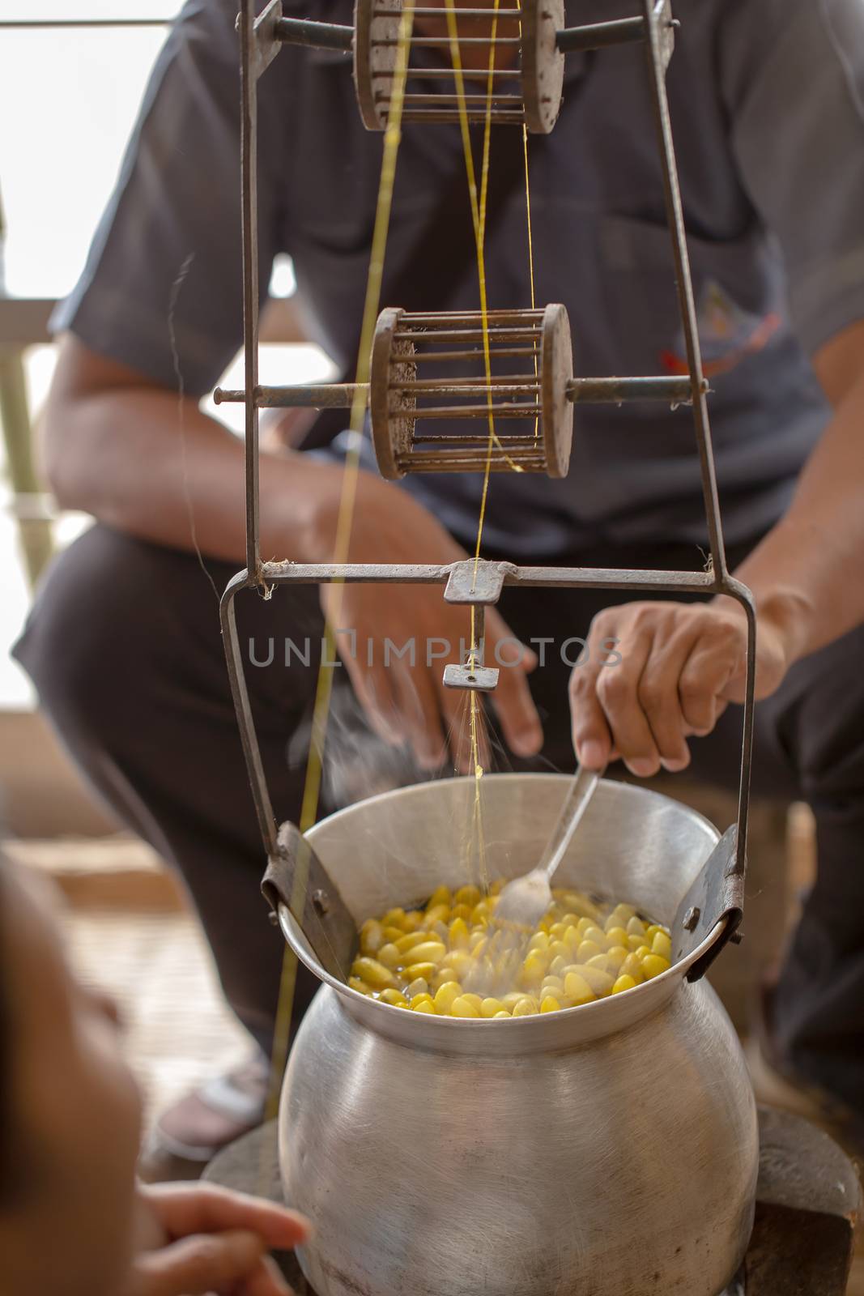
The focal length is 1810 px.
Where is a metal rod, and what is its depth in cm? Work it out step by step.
Pixel: (511, 576)
Edges: (261, 572), (736, 583)
Apparent size = √((736 - 261)² + (583 - 572)²) = 475 px
Actual size ≈ 25.7 cm
Depth = focal length · actual size / apparent size = 1810 · 25.7 / 475 = 97.9 cm
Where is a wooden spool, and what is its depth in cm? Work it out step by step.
Pixel: (466, 393)
Edges: (369, 395), (566, 390)
Apparent size = √((566 - 369)² + (395 - 390)²) = 197 px
Actual size ≈ 10.2 cm
Depth = focal length · actual size / apparent size = 1810 · 10.2 / 197 = 93.7 cm
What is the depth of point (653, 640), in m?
1.155
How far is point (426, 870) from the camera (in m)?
1.204
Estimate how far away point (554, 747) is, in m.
1.391
